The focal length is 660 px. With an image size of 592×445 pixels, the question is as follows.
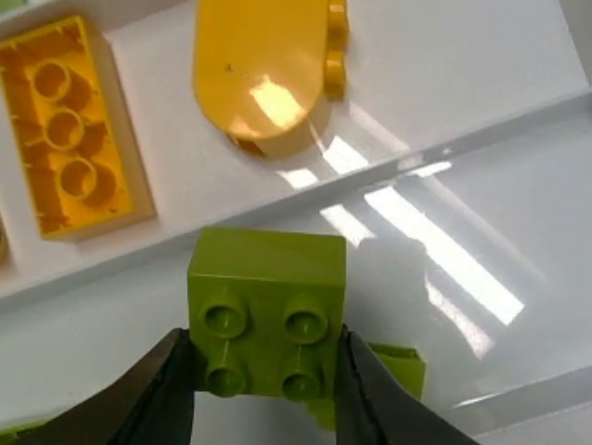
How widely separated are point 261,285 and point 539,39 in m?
0.139

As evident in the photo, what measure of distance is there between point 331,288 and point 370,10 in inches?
4.86

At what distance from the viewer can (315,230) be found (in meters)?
0.217

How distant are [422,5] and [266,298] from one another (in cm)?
13.1

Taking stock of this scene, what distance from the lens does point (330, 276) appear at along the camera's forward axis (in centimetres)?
13.1

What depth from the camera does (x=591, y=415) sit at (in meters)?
0.204

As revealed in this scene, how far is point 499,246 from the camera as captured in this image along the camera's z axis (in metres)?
0.210

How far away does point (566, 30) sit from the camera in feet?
0.700

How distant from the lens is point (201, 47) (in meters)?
0.192

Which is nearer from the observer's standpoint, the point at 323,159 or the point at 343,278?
the point at 343,278

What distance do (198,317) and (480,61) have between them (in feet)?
0.445

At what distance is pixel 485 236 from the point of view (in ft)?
0.693

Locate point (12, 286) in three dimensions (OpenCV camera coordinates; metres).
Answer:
(-0.099, 0.023, 0.227)

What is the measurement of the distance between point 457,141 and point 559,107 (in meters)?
0.031

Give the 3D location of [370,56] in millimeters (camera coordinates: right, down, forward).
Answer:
(24, -54, 219)

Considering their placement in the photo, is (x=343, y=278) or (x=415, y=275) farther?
(x=415, y=275)

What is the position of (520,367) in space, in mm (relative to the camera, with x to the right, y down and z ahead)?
(72, 46, 206)

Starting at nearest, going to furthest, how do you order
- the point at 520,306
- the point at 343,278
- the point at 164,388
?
1. the point at 164,388
2. the point at 343,278
3. the point at 520,306

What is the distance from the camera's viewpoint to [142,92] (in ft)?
0.744

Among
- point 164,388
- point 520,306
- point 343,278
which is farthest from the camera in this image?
point 520,306

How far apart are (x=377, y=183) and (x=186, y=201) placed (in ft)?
0.210

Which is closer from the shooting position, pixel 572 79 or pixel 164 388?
pixel 164 388

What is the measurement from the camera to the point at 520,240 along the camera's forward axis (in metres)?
0.210
